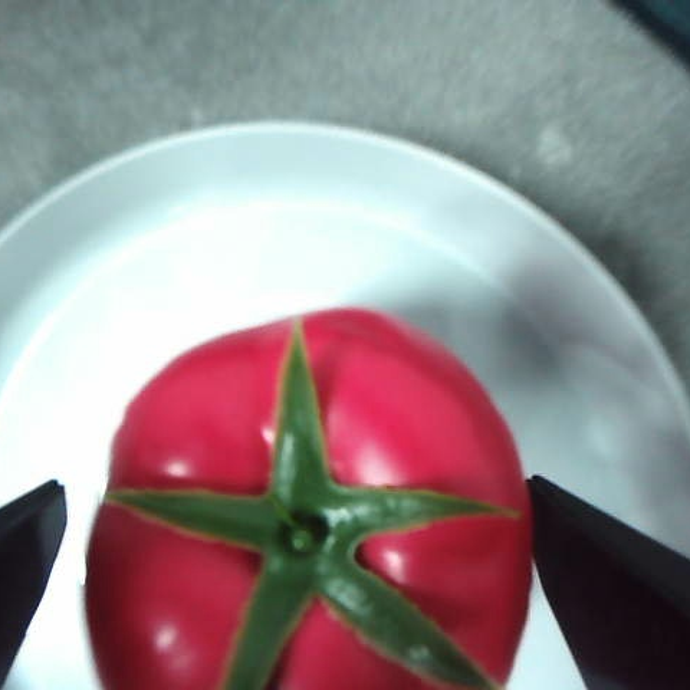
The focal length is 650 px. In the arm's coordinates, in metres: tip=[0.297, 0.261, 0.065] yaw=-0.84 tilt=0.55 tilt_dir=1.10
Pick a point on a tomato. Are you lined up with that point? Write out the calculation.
Tomato: at (314, 523)
Spot straight below the gripper: (299, 498)
Offset right in the picture ≈ 0.009 m
Offset up in the picture ≈ 0.000 m
Picture right, in the arm's axes = (cos(yaw), sin(yaw)) = (cos(-0.84), sin(-0.84)) = (0.667, -0.745)
Picture up, in the arm's axes = (-sin(yaw), cos(yaw)) = (0.745, 0.667)
Move = offset right × picture right + offset up × picture up = 0.009 × (0.667, -0.745) + 0.000 × (0.745, 0.667) = (0.006, -0.007) m
Goal = tip + move = (0.297, 0.261) + (0.006, -0.007) = (0.303, 0.254) m
Length of the move = √(0.006² + (-0.007)²) = 0.009 m
Lined up (within 0.02 m)? 0.009 < 0.02, so yes
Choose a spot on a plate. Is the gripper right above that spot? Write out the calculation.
Plate: at (199, 236)
Spot straight below the gripper: (299, 498)
Offset right in the picture ≈ -0.032 m
Offset up in the picture ≈ 0.061 m
Picture right, in the arm's axes = (cos(yaw), sin(yaw)) = (cos(-0.84), sin(-0.84)) = (0.667, -0.745)
Picture up, in the arm's axes = (-sin(yaw), cos(yaw)) = (0.745, 0.667)
Move = offset right × picture right + offset up × picture up = -0.032 × (0.667, -0.745) + 0.061 × (0.745, 0.667) = (0.024, 0.065) m
Goal = tip + move = (0.297, 0.261) + (0.024, 0.065) = (0.321, 0.326) m
Length of the move = √(0.024² + 0.065²) = 0.069 m
Lined up (within 0.02 m)? 0.069 ≥ 0.02, so no
